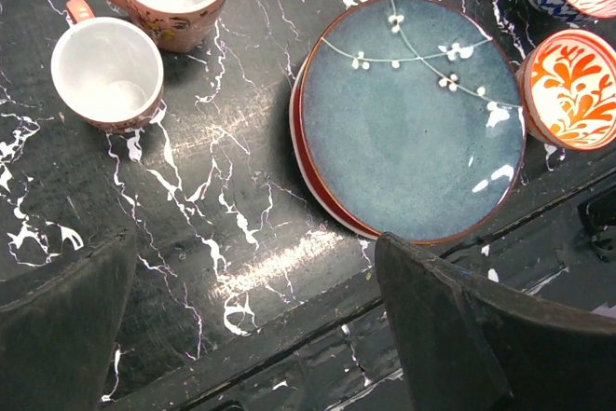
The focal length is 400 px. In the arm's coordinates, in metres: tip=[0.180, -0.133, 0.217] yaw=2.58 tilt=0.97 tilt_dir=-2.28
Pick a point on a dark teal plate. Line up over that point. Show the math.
Dark teal plate: pixel (414, 129)
Going straight down, the gripper lands at: (205, 229)
Offset right in the image ≈ 0.180 m
Offset up in the image ≈ 0.088 m
Image right, in the arm's axes = (cos(yaw), sin(yaw)) = (cos(2.58), sin(2.58)) = (-0.846, 0.533)
Image up, in the arm's axes = (-sin(yaw), cos(yaw)) = (-0.533, -0.846)
Move = offset right × image right + offset up × image up = 0.180 × (-0.846, 0.533) + 0.088 × (-0.533, -0.846) = (-0.199, 0.021) m
Goal = tip + move = (0.180, -0.133) + (-0.199, 0.021) = (-0.019, -0.112) m
Distance to move = √((-0.199)² + 0.021²) = 0.200 m
Already lined up (within 0.02 m)? 0.200 ≥ 0.02, so no
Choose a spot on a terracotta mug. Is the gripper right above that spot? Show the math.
Terracotta mug: pixel (106, 63)
Going straight down, the gripper lands at: (205, 229)
Offset right in the image ≈ -0.075 m
Offset up in the image ≈ 0.116 m
Image right, in the arm's axes = (cos(yaw), sin(yaw)) = (cos(2.58), sin(2.58)) = (-0.846, 0.533)
Image up, in the arm's axes = (-sin(yaw), cos(yaw)) = (-0.533, -0.846)
Move = offset right × image right + offset up × image up = -0.075 × (-0.846, 0.533) + 0.116 × (-0.533, -0.846) = (0.002, -0.138) m
Goal = tip + move = (0.180, -0.133) + (0.002, -0.138) = (0.182, -0.271) m
Distance to move = √(0.002² + (-0.138)²) = 0.138 m
Lined up (within 0.02 m)? 0.138 ≥ 0.02, so no
